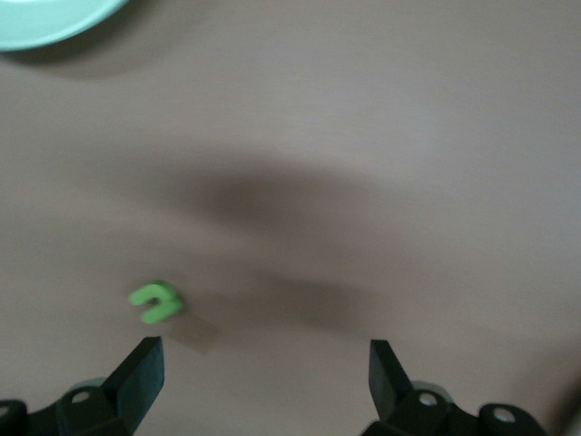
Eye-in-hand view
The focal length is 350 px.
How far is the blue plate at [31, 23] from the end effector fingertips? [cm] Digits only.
21
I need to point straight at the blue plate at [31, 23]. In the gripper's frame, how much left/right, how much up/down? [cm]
left 13; up 16
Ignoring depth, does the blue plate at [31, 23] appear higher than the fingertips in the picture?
yes
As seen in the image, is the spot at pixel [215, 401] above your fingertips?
no
